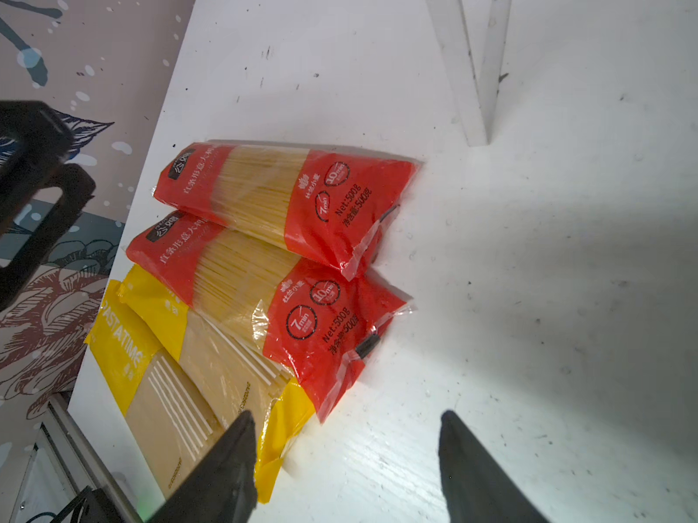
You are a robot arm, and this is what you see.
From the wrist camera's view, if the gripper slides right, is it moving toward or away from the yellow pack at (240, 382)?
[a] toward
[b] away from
[b]
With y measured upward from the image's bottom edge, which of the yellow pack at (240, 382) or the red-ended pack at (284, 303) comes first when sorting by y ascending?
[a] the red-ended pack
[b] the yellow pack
[b]
